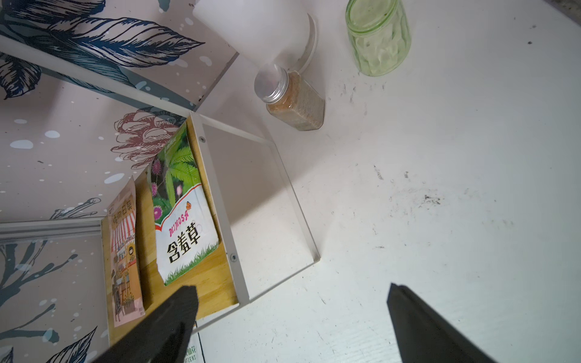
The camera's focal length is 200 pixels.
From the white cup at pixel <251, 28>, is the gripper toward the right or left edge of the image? Right
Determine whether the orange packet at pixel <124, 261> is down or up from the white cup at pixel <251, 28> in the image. Down
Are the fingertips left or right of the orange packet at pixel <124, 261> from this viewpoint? Right
